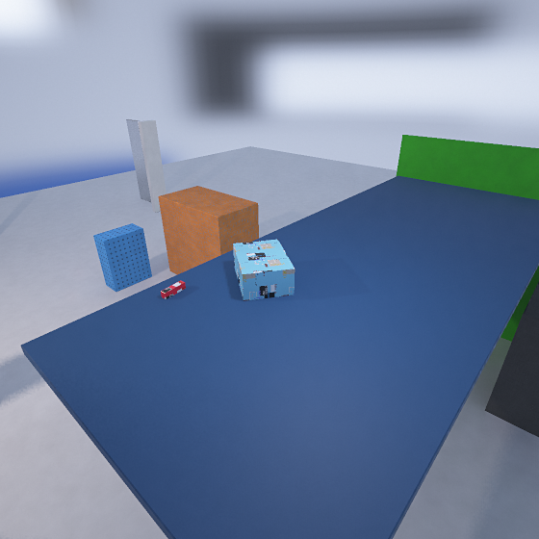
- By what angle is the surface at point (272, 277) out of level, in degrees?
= 90
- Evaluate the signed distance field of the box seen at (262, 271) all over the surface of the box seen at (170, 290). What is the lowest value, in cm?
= 14.7
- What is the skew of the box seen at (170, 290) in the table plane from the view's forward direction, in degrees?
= 36
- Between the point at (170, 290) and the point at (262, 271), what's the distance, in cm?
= 25.3
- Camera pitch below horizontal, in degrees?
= 29
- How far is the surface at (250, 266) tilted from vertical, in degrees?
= 90
